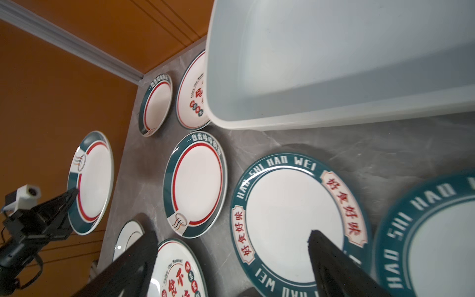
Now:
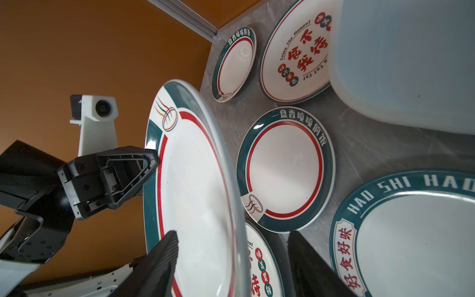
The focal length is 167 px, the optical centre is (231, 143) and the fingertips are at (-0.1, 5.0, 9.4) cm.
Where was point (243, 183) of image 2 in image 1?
[170, 205]
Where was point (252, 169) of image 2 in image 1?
[177, 190]
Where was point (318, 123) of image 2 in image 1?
[214, 140]
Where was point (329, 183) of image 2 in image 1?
[224, 181]
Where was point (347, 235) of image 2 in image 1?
[240, 216]
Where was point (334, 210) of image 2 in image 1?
[230, 200]
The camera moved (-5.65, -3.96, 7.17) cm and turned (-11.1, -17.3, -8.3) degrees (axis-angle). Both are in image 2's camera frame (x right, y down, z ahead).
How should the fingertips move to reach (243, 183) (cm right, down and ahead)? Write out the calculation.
Same point in image 1: (170, 205)
Lens distortion: small
Without the rotation = (170, 205) rotated by (11.1, 17.3, 8.3) degrees = (219, 163)
Disparity in x = 219 - 243 = -24 px
Pixels from centre = 219 - 231 = -12 px
Depth = (focal length · move right - pixels from centre · move ahead) / disparity = (167 · (-5.65) - (-12) · 7.17) / (-24) = (-943.55 - (-86.04)) / (-24) = -857.51 / (-24) = 35.7 cm
Right of the camera ≈ 2.4 cm
Down from the camera ≈ 7.9 cm
From the fingertips = (right, down, depth) - fingertips = (2.4, 7.9, 35.7) - (-0.1, 5.0, 9.4) = (2.5, 2.9, 26.3) cm
Between the fingers? no
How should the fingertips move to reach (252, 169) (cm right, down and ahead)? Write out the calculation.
Same point in image 1: (177, 190)
Lens distortion: small
Without the rotation = (177, 190) rotated by (11.1, 17.3, 8.3) degrees = (227, 151)
Disparity in x = 227 - 252 = -25 px
Pixels from centre = 227 - 231 = -4 px
Depth = (focal length · move right - pixels from centre · move ahead) / disparity = (167 · (-5.65) - (-4) · 7.17) / (-25) = (-943.55 - (-28.68)) / (-25) = -914.87 / (-25) = 36.6 cm
Right of the camera ≈ 4.5 cm
Down from the camera ≈ 5.3 cm
From the fingertips = (right, down, depth) - fingertips = (4.5, 5.3, 36.6) - (-0.1, 5.0, 9.4) = (4.6, 0.3, 27.2) cm
Between the fingers? no
